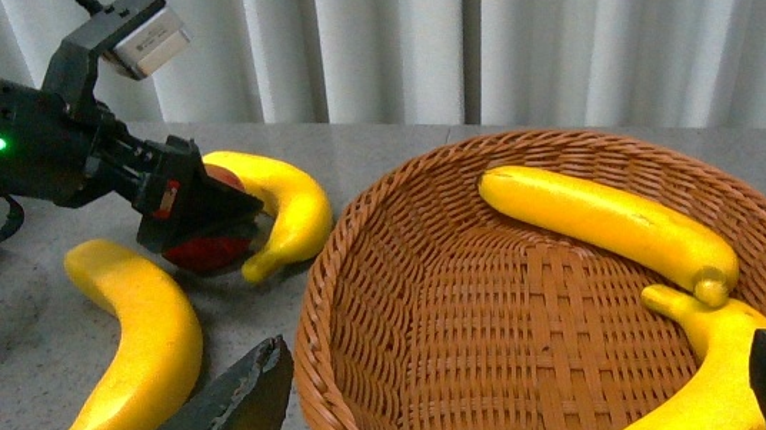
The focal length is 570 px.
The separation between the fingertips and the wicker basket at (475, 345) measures 215 mm.
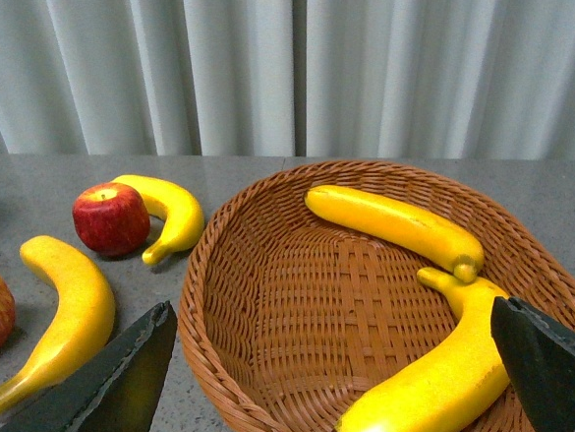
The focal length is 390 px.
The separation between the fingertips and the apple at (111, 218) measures 314 mm.
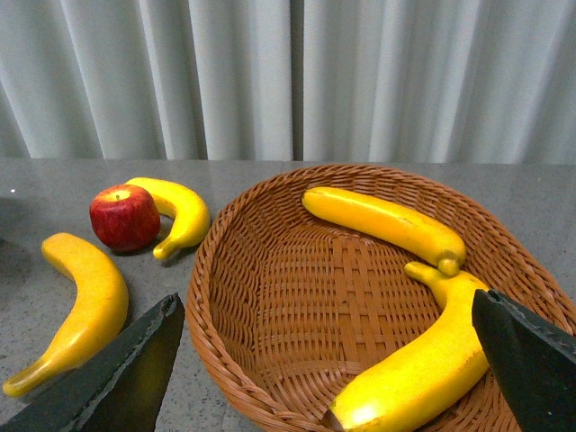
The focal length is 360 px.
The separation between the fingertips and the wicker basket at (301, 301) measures 213 mm.
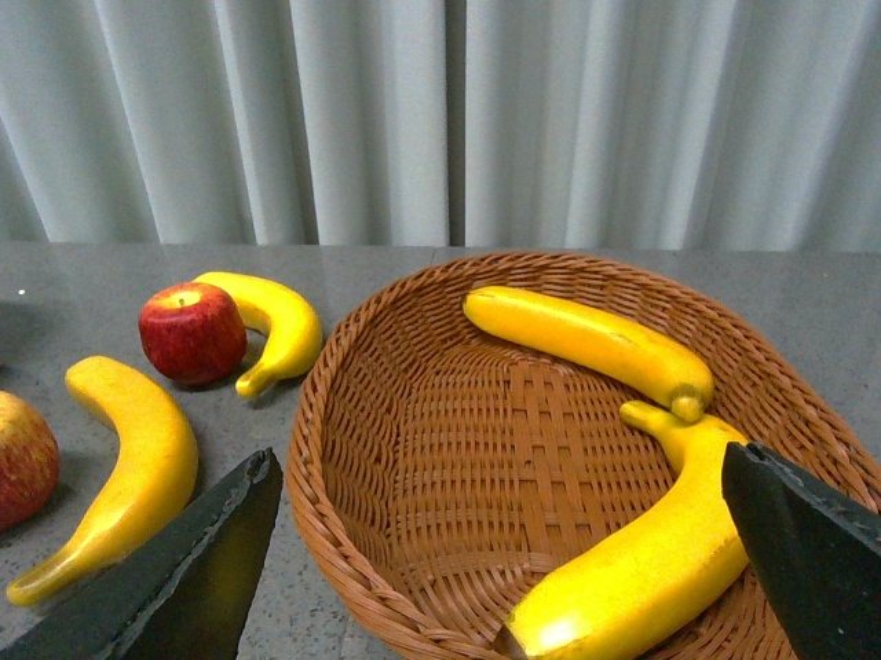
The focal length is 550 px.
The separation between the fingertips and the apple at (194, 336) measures 315 mm.
